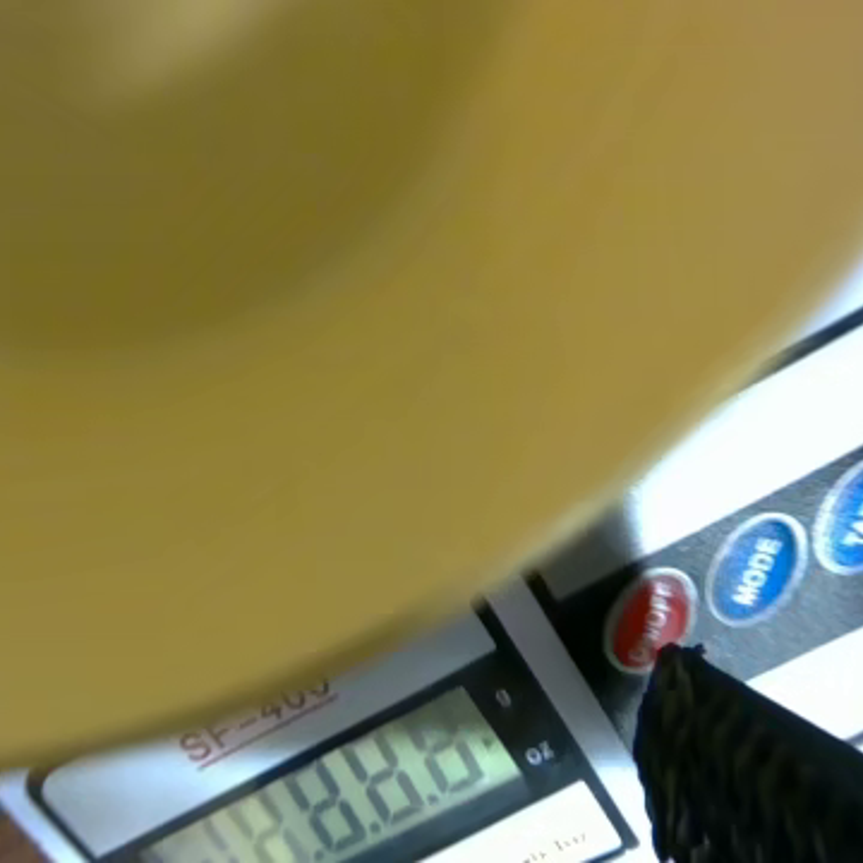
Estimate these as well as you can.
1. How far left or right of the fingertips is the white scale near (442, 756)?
0.017 metres to the right.
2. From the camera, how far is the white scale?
About 0.104 metres.
